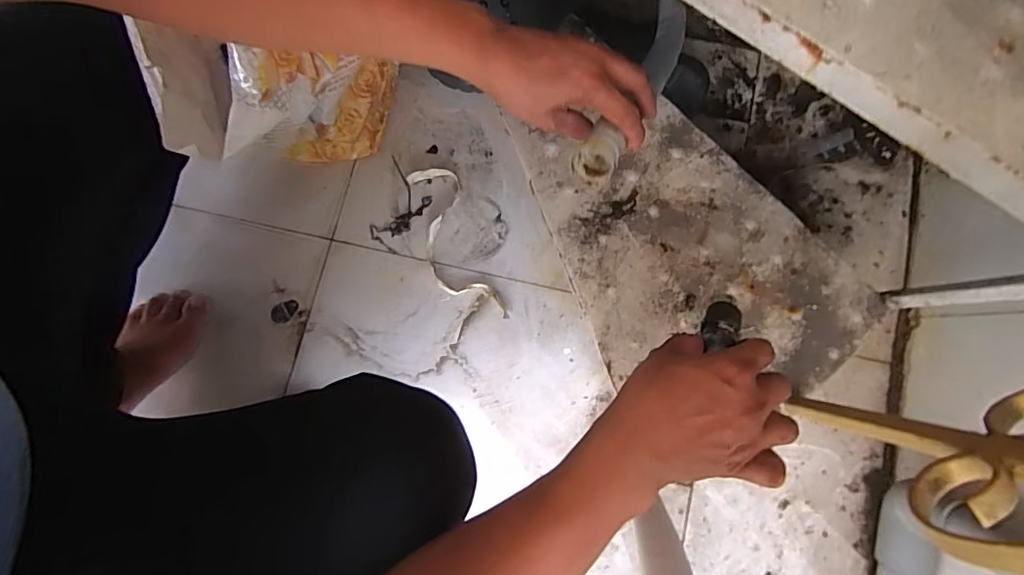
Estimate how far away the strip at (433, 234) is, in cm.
61.6
